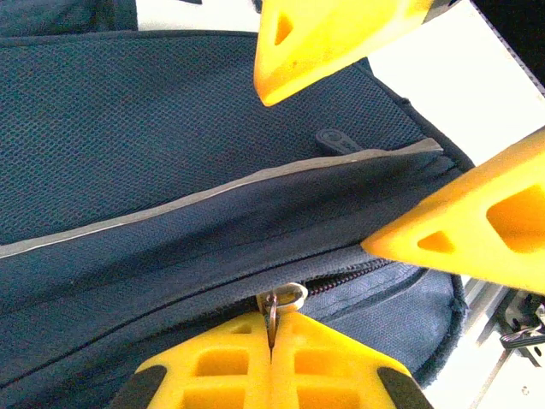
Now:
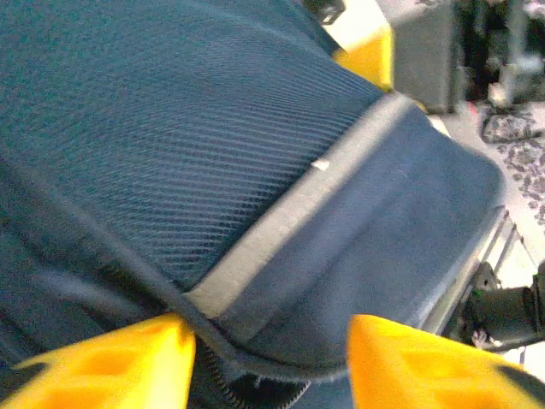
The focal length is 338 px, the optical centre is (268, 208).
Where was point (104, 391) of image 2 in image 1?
on the gripper
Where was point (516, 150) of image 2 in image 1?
out of view
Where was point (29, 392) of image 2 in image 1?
on the gripper
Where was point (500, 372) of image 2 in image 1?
on the gripper
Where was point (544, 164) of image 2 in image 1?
out of view
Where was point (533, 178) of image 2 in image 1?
out of view
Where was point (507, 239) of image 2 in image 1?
out of view
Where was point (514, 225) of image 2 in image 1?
out of view
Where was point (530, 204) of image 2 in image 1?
out of view
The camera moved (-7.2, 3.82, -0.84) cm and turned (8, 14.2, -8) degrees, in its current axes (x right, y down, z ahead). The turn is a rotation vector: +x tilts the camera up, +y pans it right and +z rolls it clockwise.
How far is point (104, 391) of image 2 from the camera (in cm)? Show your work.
In image 1: it moves with the camera, so can't triangulate
Estimated depth ≈ 5.7 cm
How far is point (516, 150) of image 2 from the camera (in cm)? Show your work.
In image 1: out of view, so can't triangulate
Estimated depth ≈ 60.8 cm
